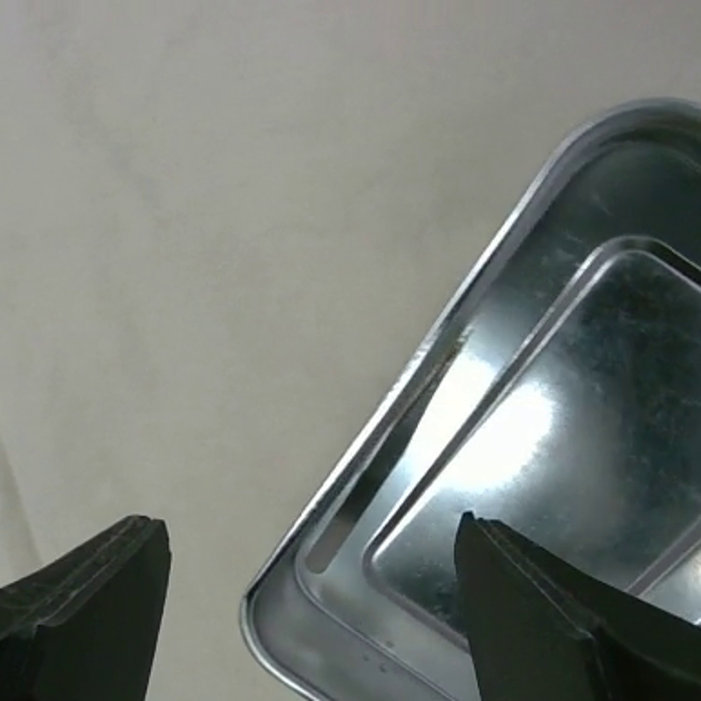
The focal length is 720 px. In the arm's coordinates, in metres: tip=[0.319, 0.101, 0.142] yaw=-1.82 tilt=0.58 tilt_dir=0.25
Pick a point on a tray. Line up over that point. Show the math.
Tray: at (652, 382)
Going straight down, the gripper lands at: (404, 370)
Gap right in the picture: about 0.086 m
Gap up in the picture: about 0.000 m
Picture right, in the arm's axes = (cos(yaw), sin(yaw)) = (cos(-1.82), sin(-1.82)) = (-0.247, -0.969)
Picture up, in the arm's axes = (-sin(yaw), cos(yaw)) = (0.969, -0.247)
Move = gap right * picture right + gap up * picture up = 0.086 * (-0.247, -0.969) + 0.000 * (0.969, -0.247) = (-0.021, -0.083) m
New position = tip + move = (0.319, 0.101) + (-0.021, -0.083) = (0.298, 0.018) m
Length of the move = sqrt((-0.021)^2 + (-0.083)^2) = 0.086 m
Already lined up (within 0.02 m)? 0.086 >= 0.02, so no
